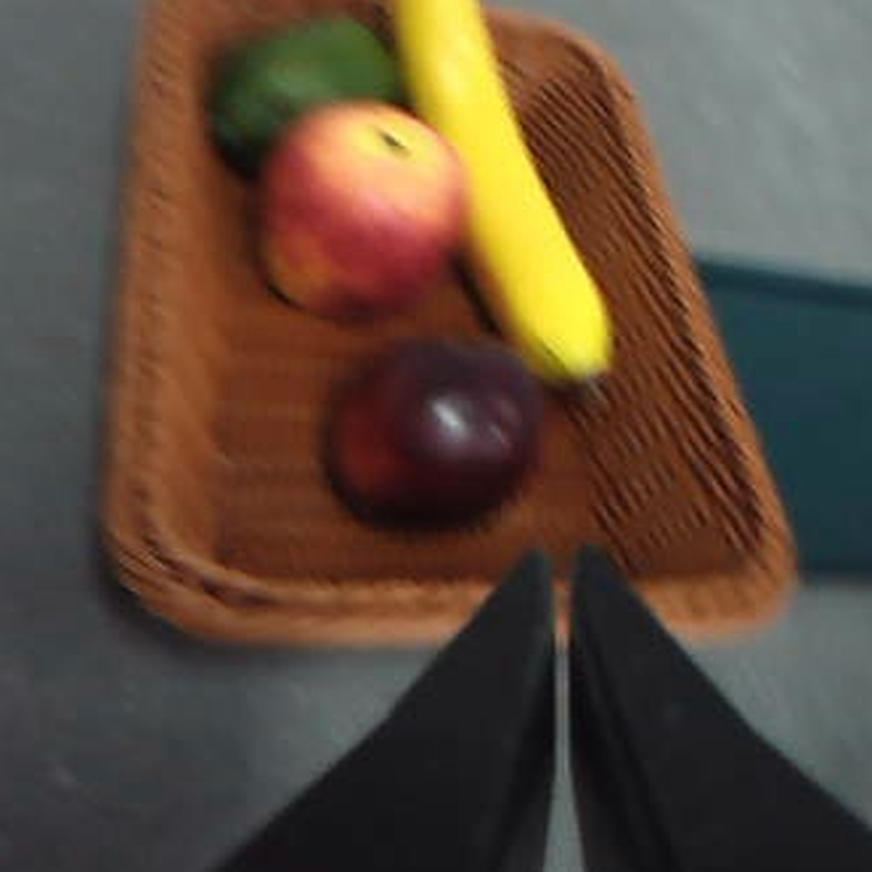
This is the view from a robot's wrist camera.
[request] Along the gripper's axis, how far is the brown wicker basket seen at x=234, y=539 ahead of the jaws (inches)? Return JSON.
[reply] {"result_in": 7.9}
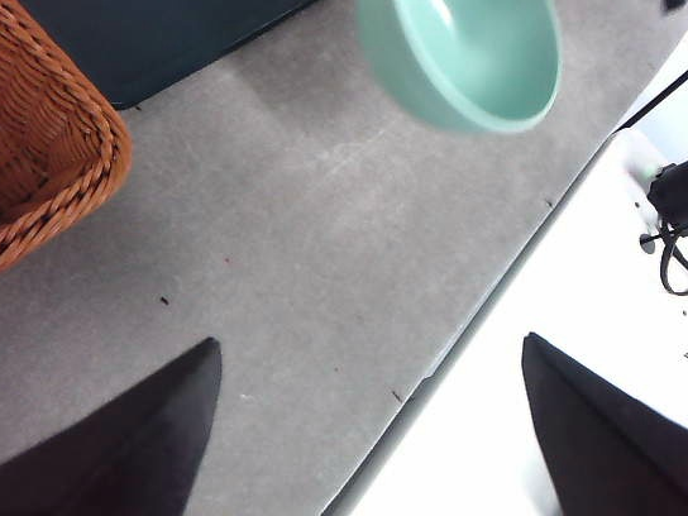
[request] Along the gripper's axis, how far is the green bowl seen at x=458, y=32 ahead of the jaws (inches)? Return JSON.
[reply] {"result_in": 9.9}
